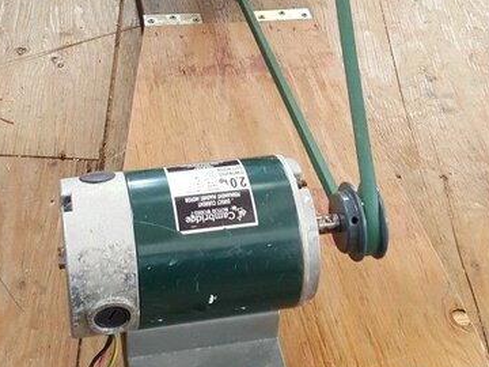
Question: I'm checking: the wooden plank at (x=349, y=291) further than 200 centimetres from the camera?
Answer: Nope.

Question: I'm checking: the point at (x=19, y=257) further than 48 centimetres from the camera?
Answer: Yep.

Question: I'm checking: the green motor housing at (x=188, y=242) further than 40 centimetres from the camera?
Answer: Yep.

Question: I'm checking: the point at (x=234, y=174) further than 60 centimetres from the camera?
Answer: Yep.

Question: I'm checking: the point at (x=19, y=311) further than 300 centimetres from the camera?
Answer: Nope.

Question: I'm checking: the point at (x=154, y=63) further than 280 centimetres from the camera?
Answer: Nope.

